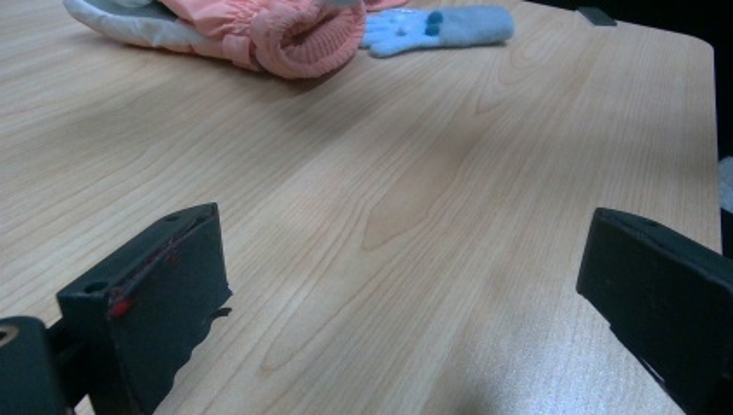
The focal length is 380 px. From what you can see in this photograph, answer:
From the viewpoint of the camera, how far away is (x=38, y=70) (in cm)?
25.4

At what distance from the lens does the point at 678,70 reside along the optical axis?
11.34 inches

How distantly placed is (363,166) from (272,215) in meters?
0.054

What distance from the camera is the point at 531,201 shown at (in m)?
0.178

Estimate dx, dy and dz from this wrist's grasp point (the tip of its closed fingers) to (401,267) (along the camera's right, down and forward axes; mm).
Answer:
(4, 16, 36)

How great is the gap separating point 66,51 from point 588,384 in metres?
0.376

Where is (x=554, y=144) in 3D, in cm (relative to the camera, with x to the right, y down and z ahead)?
(10.6, -3.6, 21.2)

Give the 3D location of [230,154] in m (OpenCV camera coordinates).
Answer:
(-0.071, -0.028, 0.195)

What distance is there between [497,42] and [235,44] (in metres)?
0.210

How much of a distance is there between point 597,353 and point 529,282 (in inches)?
1.25

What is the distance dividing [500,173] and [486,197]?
0.072 ft

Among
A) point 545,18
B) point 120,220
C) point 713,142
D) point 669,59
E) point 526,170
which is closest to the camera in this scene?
point 120,220

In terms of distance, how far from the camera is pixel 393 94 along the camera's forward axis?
246 mm

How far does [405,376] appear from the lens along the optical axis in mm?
119

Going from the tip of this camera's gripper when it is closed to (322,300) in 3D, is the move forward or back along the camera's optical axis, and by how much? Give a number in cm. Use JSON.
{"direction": "forward", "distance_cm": 2.4}

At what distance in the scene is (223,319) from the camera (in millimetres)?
131

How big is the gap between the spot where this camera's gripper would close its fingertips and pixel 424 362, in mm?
45

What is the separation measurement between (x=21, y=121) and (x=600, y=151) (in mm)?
326

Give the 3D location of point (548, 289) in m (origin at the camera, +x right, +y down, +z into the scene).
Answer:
(0.070, 0.031, 0.144)

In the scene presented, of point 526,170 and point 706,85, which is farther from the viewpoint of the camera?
point 706,85

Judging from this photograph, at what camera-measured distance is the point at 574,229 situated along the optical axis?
166 millimetres

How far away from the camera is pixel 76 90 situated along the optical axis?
0.236m

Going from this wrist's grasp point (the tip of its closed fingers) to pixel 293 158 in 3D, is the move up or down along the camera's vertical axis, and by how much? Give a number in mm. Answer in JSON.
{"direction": "up", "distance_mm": 33}

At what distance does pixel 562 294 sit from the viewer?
0.142m

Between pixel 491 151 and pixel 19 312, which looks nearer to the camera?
pixel 19 312

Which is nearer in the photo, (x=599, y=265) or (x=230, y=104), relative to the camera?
(x=599, y=265)

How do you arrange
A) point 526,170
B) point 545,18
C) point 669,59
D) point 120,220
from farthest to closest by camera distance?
1. point 545,18
2. point 669,59
3. point 526,170
4. point 120,220
